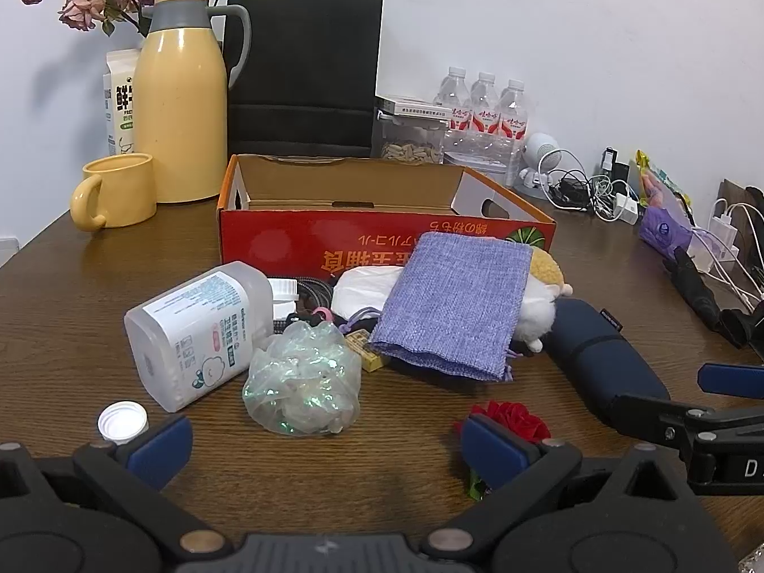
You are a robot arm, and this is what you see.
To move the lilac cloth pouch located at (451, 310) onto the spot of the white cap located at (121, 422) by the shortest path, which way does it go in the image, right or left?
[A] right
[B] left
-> [B] left
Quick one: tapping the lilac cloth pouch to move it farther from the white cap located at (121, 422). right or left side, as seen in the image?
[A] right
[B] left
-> [B] left
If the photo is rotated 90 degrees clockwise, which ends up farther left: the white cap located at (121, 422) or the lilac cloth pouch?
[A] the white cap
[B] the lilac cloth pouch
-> [A] the white cap
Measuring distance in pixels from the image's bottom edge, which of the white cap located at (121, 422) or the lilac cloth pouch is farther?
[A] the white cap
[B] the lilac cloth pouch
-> [B] the lilac cloth pouch
